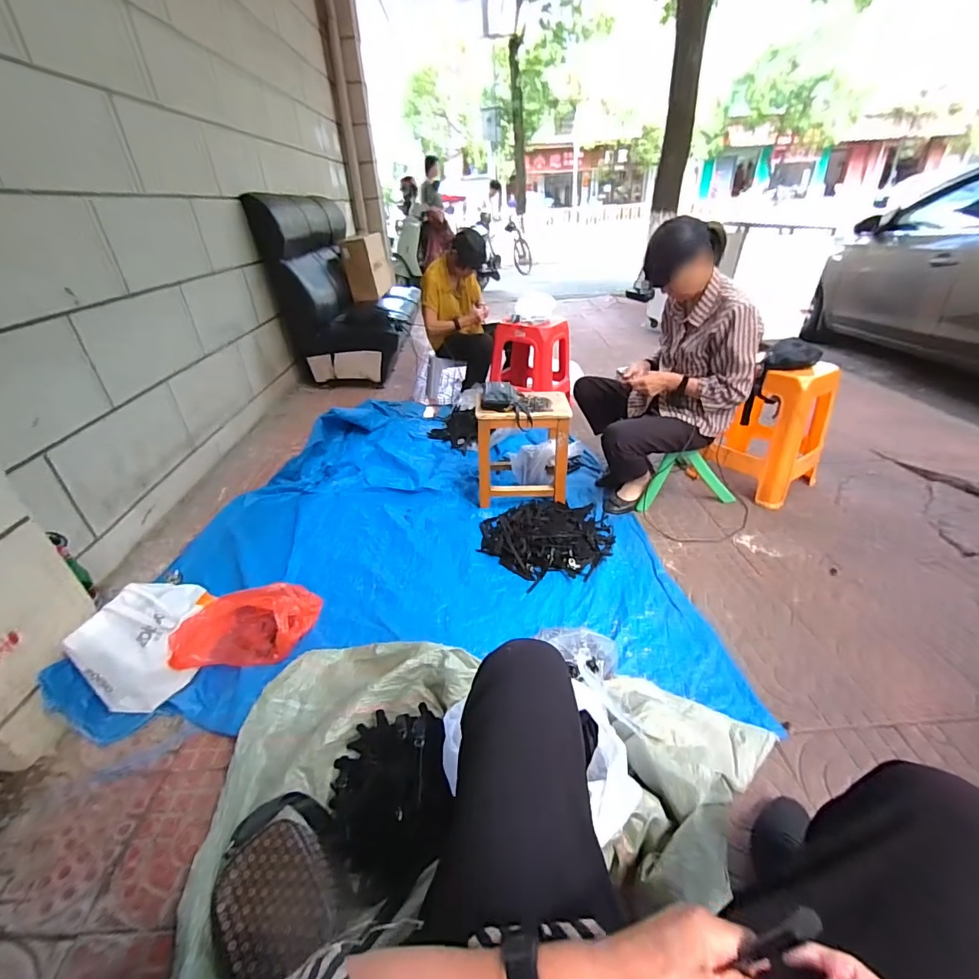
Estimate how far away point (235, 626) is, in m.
1.095
